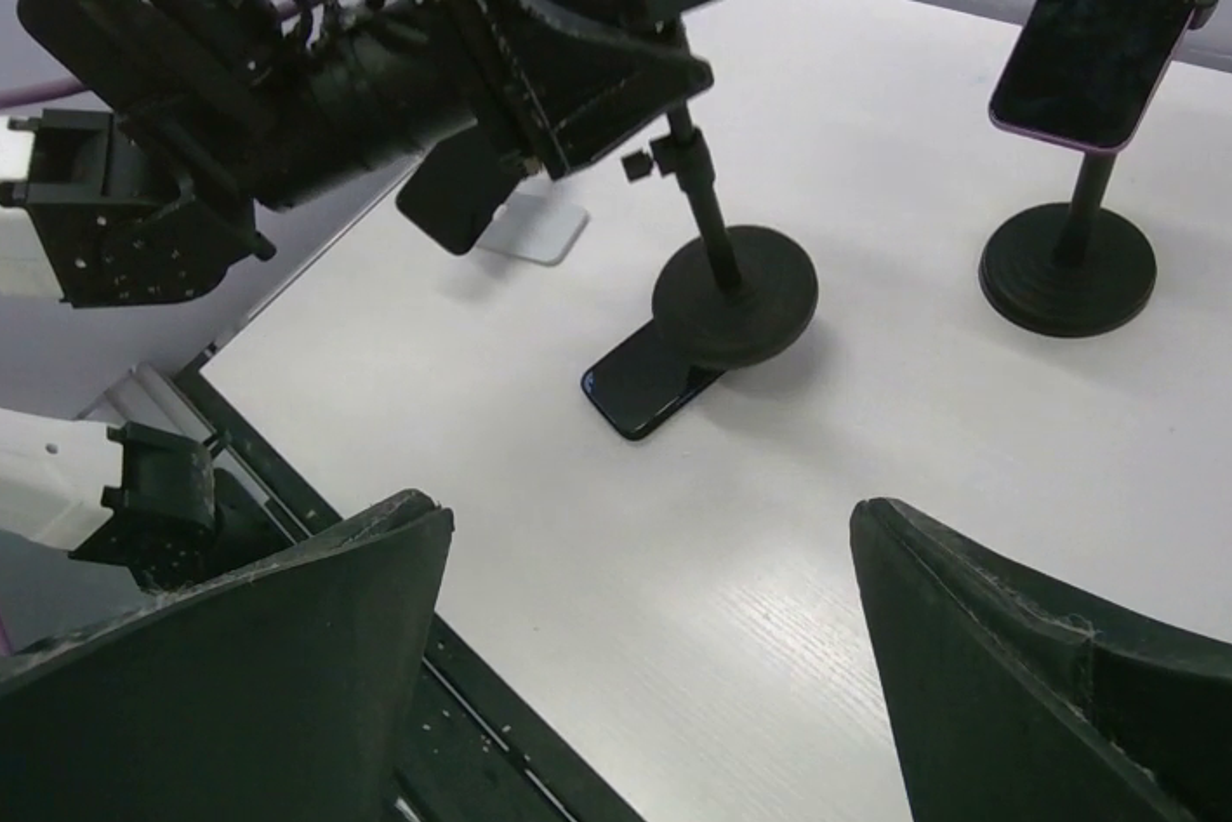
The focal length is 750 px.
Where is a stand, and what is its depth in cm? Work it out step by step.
Position in the image: (1067, 270)
Edge pixels: (1010, 318), (1128, 221)
Size in the image = √((1128 − 1010)² + (318 − 221)²) = 153 px
Physical size ≈ 11.0 cm
Distance = focal length × physical size ÷ size in the image = 750 × 11.0 ÷ 153 = 53.9 cm
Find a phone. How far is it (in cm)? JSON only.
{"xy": [642, 381], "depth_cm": 56.3}
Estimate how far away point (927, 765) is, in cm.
10.9
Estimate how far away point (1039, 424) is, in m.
0.483
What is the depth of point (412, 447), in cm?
59.9
